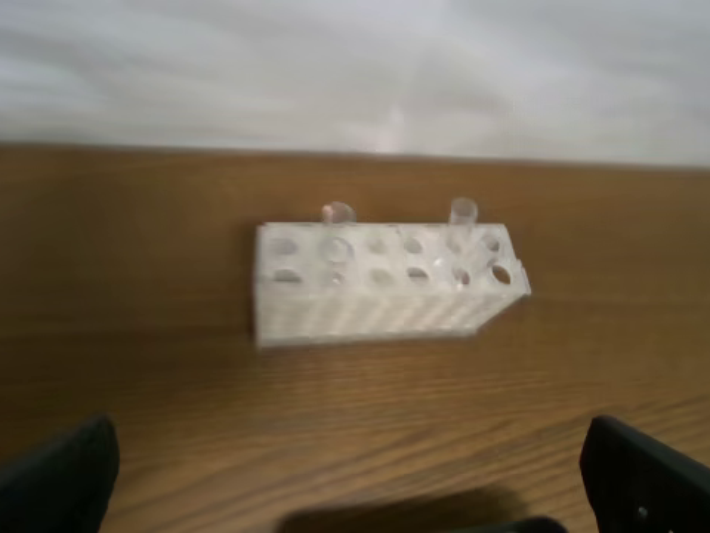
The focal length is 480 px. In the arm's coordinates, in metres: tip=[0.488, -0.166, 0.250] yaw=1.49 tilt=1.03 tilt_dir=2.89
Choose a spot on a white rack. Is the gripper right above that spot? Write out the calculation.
White rack: pixel (386, 285)
Spot straight below the gripper: (260, 513)
Gap right in the image: about 0.058 m
Gap up in the image: about 0.132 m
Image right, in the arm's axes = (cos(yaw), sin(yaw)) = (cos(1.49), sin(1.49)) = (0.081, 0.997)
Image up, in the arm's axes = (-sin(yaw), cos(yaw)) = (-0.997, 0.081)
Move = gap right * image right + gap up * image up = 0.058 * (0.081, 0.997) + 0.132 * (-0.997, 0.081) = (-0.127, 0.069) m
New position = tip + move = (0.488, -0.166) + (-0.127, 0.069) = (0.361, -0.097) m
Length of the move = sqrt((-0.127)^2 + 0.069^2) = 0.145 m
Lined up (within 0.02 m)? 0.145 >= 0.02, so no
